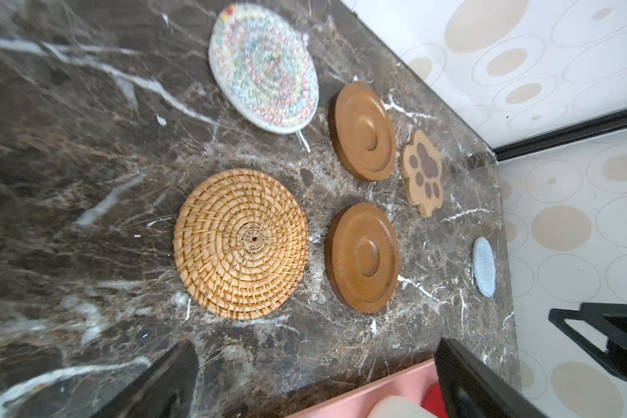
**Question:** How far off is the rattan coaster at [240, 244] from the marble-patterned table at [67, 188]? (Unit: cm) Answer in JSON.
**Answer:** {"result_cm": 9.9}

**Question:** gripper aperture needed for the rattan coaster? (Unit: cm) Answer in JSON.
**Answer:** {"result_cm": 10.4}

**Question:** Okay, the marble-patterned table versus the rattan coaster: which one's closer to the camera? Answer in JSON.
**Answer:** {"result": "marble-patterned table"}

